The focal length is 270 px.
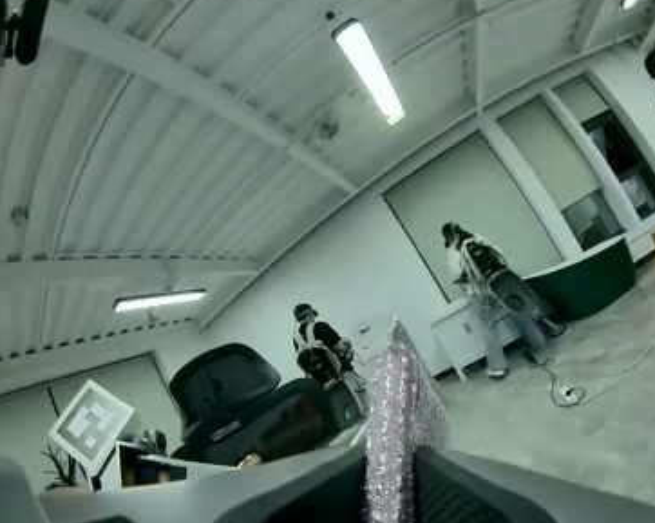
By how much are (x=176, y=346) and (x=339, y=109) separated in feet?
14.536

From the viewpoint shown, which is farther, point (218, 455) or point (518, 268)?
point (518, 268)

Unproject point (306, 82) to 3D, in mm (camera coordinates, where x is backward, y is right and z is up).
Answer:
(-2088, -216, 1416)

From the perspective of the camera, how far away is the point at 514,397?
1522 millimetres

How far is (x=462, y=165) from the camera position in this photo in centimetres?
324.8

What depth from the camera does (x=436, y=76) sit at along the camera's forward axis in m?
2.511

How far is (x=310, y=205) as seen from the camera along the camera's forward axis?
381.0 centimetres

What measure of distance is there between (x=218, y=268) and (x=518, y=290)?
3.506 meters

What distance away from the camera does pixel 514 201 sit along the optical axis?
2906 millimetres

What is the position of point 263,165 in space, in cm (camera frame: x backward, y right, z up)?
(-271.8, -63.5, 92.8)

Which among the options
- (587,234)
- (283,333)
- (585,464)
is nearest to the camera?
(585,464)

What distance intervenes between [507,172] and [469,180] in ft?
1.652

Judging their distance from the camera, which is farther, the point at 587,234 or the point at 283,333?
the point at 283,333

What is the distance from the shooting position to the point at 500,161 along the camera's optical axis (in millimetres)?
3025

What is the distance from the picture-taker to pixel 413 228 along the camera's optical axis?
3476 mm

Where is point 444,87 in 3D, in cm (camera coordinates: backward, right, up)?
(-270.1, 117.9, 200.2)

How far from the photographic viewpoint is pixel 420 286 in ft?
10.880

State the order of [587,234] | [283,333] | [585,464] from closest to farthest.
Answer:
[585,464] → [587,234] → [283,333]

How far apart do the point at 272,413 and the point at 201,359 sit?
25.4cm

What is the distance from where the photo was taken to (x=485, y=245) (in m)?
2.147

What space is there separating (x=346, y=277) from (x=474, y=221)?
1864 millimetres

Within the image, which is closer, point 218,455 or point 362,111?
point 218,455

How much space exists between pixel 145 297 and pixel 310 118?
2.448 metres
